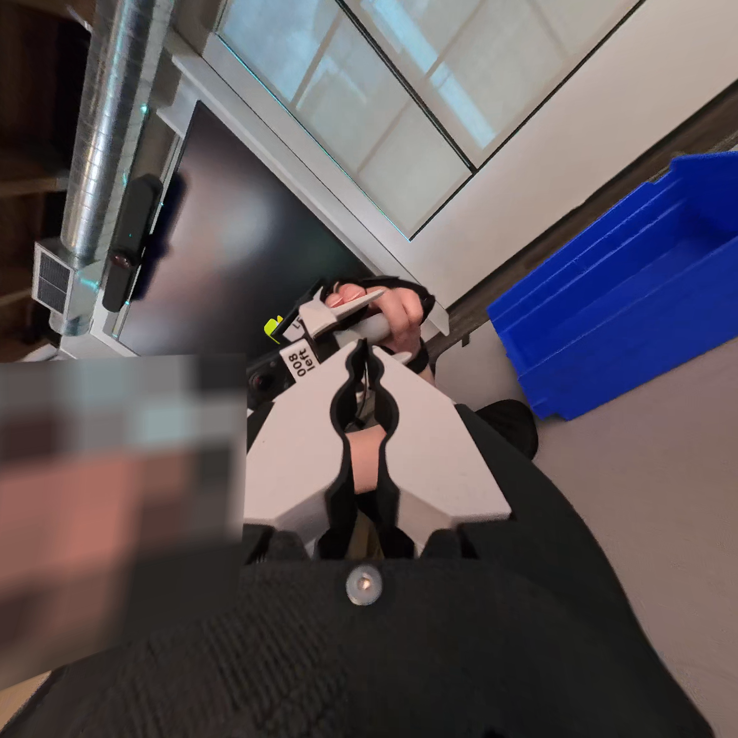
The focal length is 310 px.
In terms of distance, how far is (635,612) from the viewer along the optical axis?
0.229m

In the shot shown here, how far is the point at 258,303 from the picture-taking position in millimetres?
1686

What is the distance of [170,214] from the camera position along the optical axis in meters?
1.495

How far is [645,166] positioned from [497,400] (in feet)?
8.648

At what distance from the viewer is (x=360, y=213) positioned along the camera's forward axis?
2694 millimetres

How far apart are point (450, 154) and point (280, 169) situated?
130.6 cm

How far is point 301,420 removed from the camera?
0.089m

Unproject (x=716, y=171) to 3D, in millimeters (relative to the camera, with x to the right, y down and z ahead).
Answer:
(376, -214, 335)

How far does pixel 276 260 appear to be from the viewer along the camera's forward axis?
1517 millimetres

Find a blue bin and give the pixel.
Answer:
(619,299)

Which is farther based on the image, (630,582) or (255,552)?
(630,582)

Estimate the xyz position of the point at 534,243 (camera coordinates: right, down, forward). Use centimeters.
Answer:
(137.3, -104.1, 256.9)

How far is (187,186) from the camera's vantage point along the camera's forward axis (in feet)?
4.596

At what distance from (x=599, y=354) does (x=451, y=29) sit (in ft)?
9.141

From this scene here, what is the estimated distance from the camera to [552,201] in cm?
236.2

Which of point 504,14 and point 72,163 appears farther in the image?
point 72,163

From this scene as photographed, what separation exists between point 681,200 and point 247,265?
158.1cm
